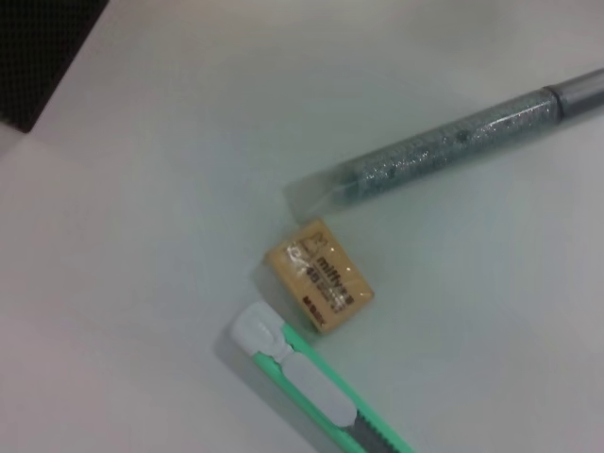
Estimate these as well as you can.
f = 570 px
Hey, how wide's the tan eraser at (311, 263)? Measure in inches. 0.8 in
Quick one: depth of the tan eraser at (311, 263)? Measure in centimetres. 18.4 cm
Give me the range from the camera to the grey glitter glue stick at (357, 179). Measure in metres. 0.190 m
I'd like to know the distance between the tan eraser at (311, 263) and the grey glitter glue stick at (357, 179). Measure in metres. 0.032 m
